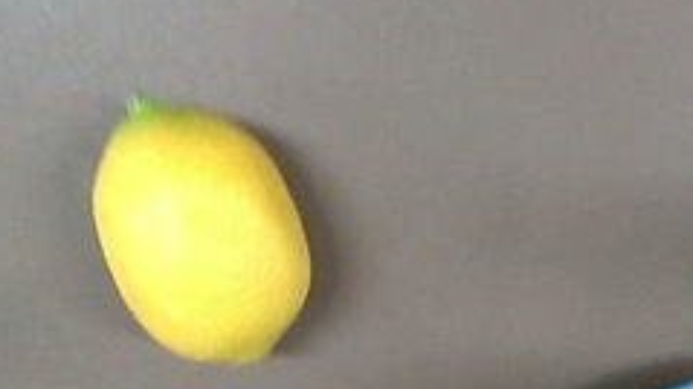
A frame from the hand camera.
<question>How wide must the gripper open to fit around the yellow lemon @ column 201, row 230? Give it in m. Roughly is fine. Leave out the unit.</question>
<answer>0.06</answer>
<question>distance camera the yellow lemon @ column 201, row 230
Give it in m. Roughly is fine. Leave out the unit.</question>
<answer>0.34</answer>
